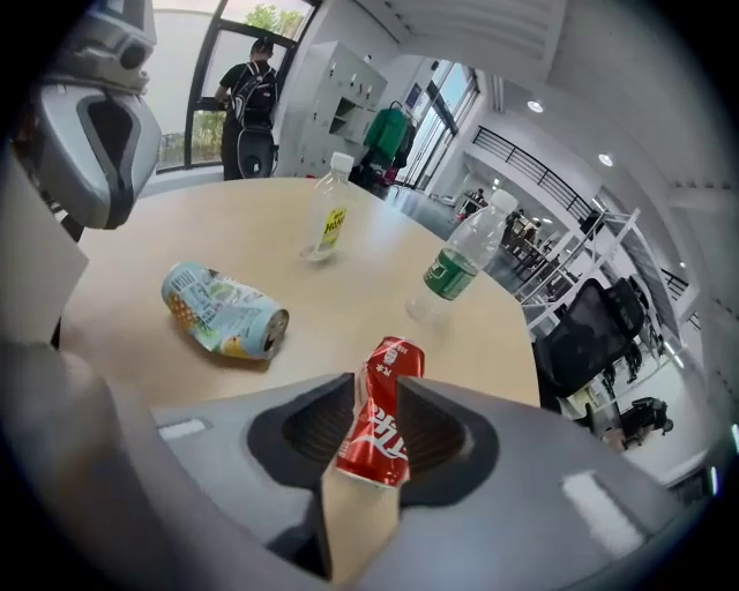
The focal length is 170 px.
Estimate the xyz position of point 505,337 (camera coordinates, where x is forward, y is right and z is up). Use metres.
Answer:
(0.377, 0.332, -0.125)

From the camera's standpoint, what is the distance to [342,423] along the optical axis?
0.085 meters

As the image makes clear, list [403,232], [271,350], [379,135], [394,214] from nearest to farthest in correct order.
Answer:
[271,350]
[403,232]
[394,214]
[379,135]

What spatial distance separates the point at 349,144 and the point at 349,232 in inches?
81.80

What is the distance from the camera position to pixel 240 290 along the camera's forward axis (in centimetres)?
15.5

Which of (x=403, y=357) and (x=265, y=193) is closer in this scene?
(x=403, y=357)

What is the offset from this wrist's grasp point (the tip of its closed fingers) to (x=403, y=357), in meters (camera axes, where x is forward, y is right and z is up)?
(0.073, 0.037, -0.021)

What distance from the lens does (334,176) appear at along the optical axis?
0.217m

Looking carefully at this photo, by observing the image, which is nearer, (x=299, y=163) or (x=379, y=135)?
(x=299, y=163)

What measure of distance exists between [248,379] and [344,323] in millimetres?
134

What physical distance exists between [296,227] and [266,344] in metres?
0.289

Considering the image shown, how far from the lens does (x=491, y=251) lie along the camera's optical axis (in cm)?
20.4

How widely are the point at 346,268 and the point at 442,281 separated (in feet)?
0.571

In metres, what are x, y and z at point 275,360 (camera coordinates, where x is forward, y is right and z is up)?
(0.163, -0.107, -0.077)

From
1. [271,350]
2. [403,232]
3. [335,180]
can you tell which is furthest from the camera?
[403,232]

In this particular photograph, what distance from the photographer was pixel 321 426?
72 millimetres

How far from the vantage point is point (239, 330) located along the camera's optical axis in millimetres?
133

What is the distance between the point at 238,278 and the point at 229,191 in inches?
14.52

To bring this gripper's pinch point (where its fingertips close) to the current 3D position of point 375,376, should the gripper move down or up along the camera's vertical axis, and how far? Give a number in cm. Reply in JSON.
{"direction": "down", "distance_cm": 3.1}

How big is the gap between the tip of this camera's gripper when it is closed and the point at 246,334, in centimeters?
11.4

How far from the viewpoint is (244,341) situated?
13.2 centimetres

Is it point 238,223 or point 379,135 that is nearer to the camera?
point 238,223

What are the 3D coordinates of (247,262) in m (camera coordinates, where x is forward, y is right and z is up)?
(0.238, -0.203, 0.042)

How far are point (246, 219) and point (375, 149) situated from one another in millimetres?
2923

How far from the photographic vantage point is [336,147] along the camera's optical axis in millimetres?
1639

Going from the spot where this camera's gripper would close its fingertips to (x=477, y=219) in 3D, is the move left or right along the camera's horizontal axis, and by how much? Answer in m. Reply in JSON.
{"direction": "right", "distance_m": 0.139}

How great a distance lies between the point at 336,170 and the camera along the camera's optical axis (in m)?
0.214
